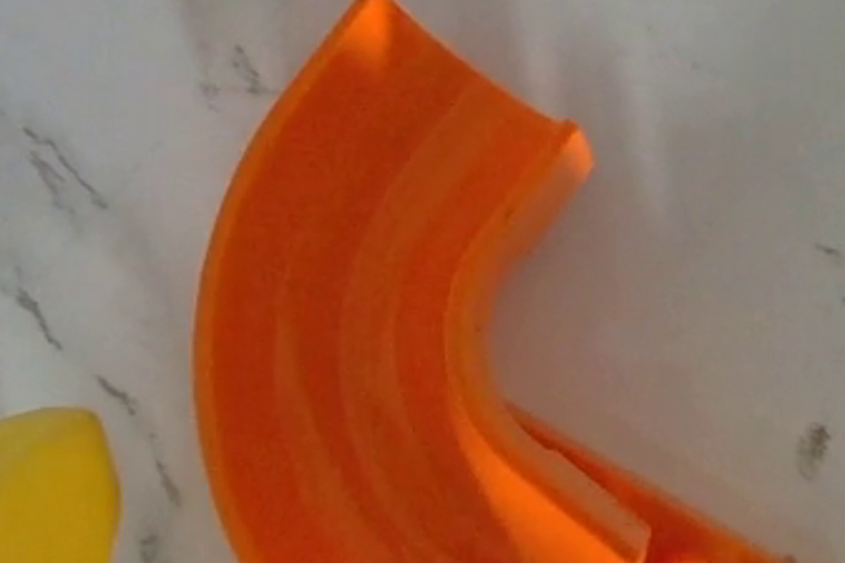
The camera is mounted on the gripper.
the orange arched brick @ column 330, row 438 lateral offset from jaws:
23 millimeters left.
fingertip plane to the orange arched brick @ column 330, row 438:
9 millimeters.
